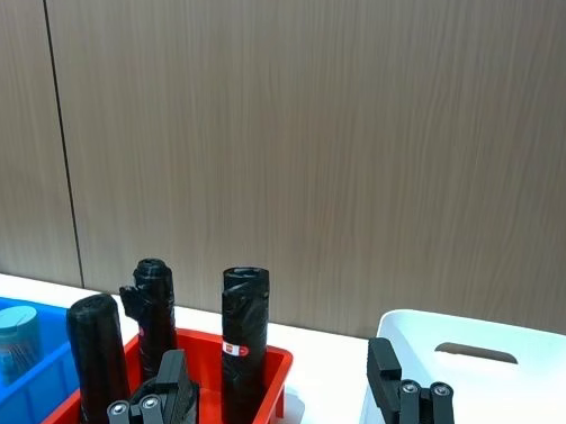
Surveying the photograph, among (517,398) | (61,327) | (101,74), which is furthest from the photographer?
(101,74)

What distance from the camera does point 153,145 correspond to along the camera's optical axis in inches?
24.28

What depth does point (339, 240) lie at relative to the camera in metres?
0.587

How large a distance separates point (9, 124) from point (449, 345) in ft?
2.354

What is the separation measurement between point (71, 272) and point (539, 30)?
28.55 inches

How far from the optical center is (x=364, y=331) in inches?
24.43

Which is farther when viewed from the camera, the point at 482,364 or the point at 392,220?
the point at 392,220

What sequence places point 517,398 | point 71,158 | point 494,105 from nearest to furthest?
point 517,398 → point 494,105 → point 71,158

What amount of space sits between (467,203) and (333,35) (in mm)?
249

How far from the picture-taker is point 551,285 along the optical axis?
528 millimetres

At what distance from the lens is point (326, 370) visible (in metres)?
0.553

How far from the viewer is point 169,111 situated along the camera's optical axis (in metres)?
0.596

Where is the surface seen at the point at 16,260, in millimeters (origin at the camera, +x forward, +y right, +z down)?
(747, -463, 84)

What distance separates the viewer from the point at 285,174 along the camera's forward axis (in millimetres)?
579

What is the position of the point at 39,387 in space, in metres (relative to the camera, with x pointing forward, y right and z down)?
(0.424, -0.241, 0.174)

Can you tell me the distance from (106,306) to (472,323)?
349 millimetres

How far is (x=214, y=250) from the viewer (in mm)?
643

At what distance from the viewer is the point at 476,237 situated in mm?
536

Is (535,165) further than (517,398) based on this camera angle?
Yes

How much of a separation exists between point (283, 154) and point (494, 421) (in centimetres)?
37.9

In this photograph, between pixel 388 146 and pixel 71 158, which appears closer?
pixel 388 146

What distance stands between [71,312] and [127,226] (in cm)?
32.6

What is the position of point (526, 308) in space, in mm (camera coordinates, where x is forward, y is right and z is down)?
(546, 296, 118)
